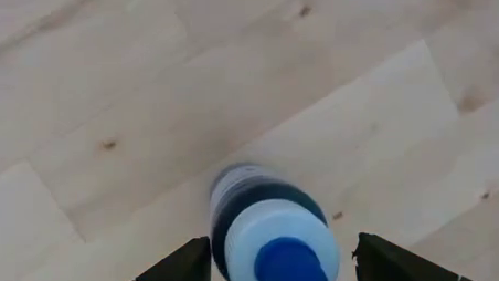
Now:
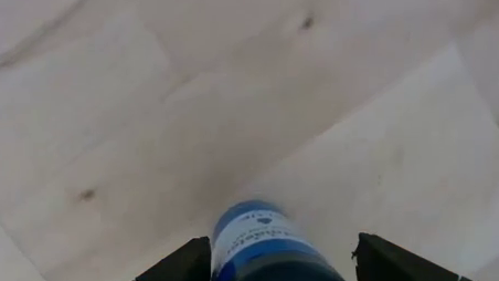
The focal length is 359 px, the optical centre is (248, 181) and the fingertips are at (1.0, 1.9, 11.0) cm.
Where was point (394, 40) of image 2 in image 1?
[375, 31]
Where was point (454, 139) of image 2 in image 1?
[420, 119]
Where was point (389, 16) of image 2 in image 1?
[372, 10]
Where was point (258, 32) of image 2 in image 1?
[262, 16]
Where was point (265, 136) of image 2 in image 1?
[262, 105]
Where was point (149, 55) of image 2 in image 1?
[168, 29]
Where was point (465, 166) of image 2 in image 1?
[428, 142]
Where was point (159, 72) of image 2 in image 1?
[175, 43]
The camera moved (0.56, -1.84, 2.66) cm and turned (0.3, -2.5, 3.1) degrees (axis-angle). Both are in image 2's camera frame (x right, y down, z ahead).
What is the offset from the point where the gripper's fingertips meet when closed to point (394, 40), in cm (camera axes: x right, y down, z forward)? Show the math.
Match in image 1: (375, 31)
Lens distortion: small
Corrected for the turn = (375, 31) rotated by (-0.3, 2.5, -3.1) degrees = (384, 24)
Shift in y = 24 − 40 = -16 px
Pixels from centre = 24 − 181 = -157 px
Depth = (focal length × move down − pixels from centre × move ahead) ÷ shift = (359 × (-1.84) − (-157) × 2.66) ÷ (-16) = (-660.56 − (-417.62)) ÷ (-16) = -242.94 ÷ (-16) = 15.2 cm
Right of the camera = (x − centre x) × depth ÷ focal length = (394 − 248) × 15.2 ÷ 359 = 6.2 cm
Down from the camera = (y − centre y) × depth ÷ focal length = (40 − 181) × 15.2 ÷ 359 = -6.0 cm
Offset = (right, down, depth) − fingertips = (6.2, -6.0, 15.2) − (1.0, 1.9, 11.0) = (5.2, -7.9, 4.2) cm
If I closed now, would that point be between the fingertips? no
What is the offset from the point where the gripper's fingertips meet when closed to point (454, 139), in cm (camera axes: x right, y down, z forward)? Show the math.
Match in image 1: (420, 119)
Lens distortion: small
Corrected for the turn = (420, 119) rotated by (-0.3, 2.5, -3.1) degrees = (436, 110)
Shift in y = 110 − 139 = -29 px
Pixels from centre = 110 − 181 = -71 px
Depth = (focal length × move down − pixels from centre × move ahead) ÷ shift = (359 × (-1.84) − (-71) × 2.66) ÷ (-29) = (-660.56 − (-188.86)) ÷ (-29) = -471.7 ÷ (-29) = 16.3 cm
Right of the camera = (x − centre x) × depth ÷ focal length = (454 − 248) × 16.3 ÷ 359 = 9.4 cm
Down from the camera = (y − centre y) × depth ÷ focal length = (139 − 181) × 16.3 ÷ 359 = -1.9 cm
Offset = (right, down, depth) − fingertips = (9.4, -1.9, 16.3) − (1.0, 1.9, 11.0) = (8.4, -3.8, 5.3) cm
If I closed now, would that point be between the fingertips? no
